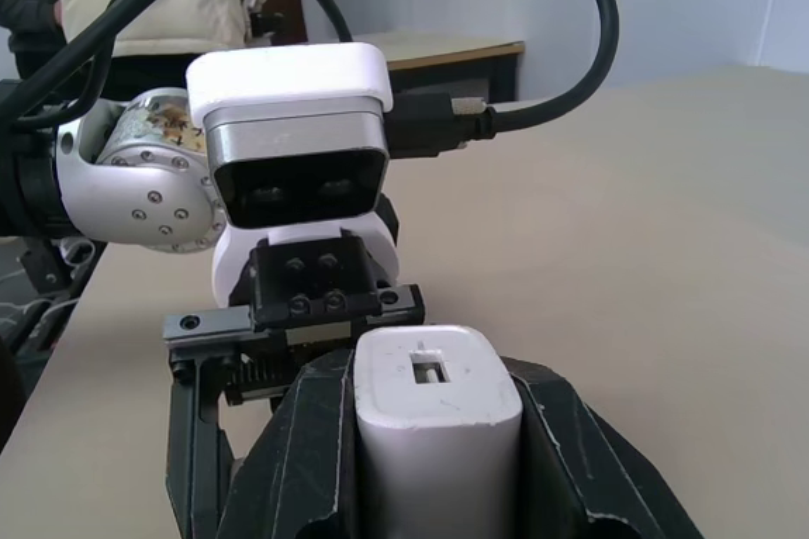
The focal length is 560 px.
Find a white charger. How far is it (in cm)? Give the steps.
Location: (438, 403)
Edge pixels: (366, 486), (514, 477)
Size in pixels = √((514 − 366)² + (486 − 477)²) = 148 px
Physical size ≈ 1.9 cm
Distance = focal length × physical size ÷ size in pixels = 560 × 1.9 ÷ 148 = 7.2 cm
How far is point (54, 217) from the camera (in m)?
0.227
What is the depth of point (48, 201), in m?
0.222
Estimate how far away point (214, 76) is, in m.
0.118
